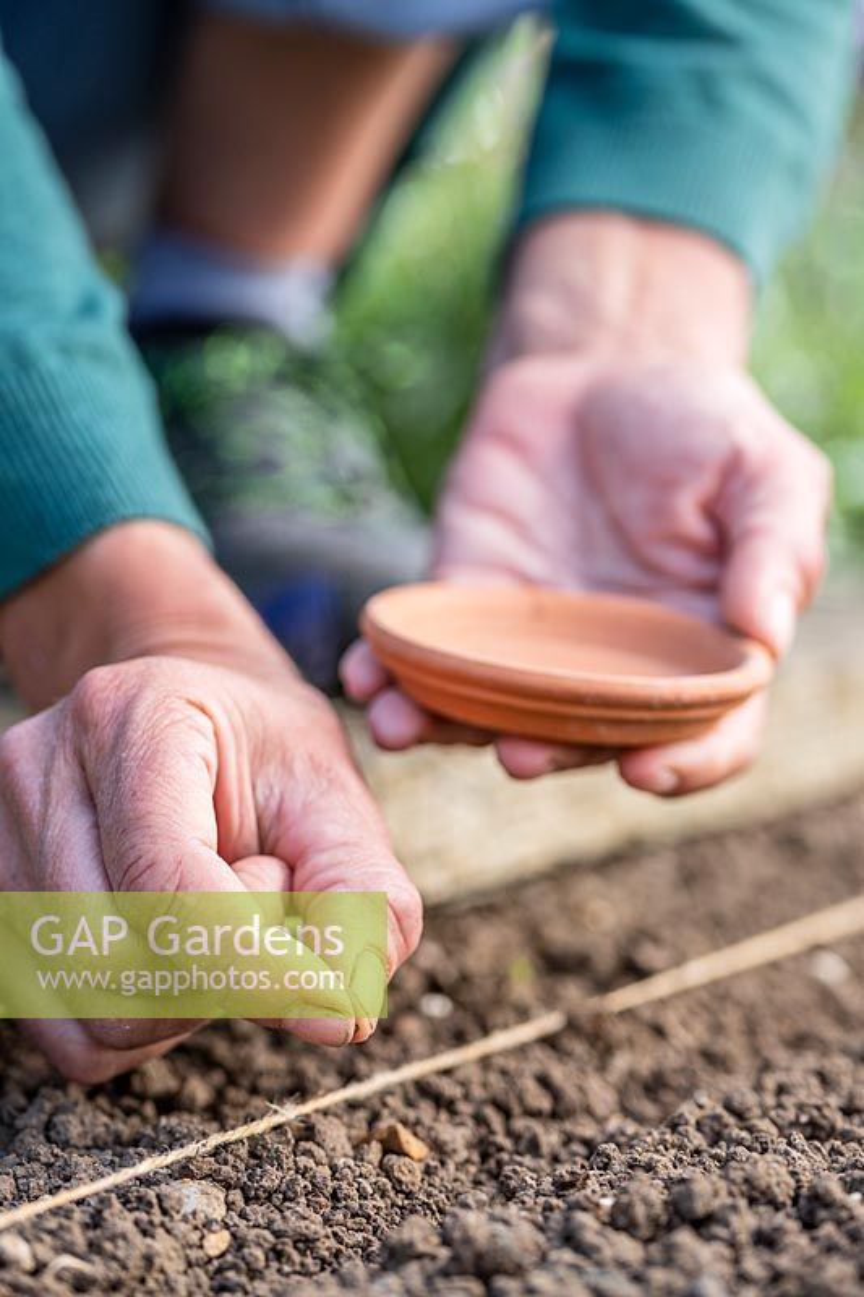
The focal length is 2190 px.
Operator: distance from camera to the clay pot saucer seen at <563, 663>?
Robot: around 652 mm
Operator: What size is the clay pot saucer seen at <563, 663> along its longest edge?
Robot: around 116 mm
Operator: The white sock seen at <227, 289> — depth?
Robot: around 933 mm
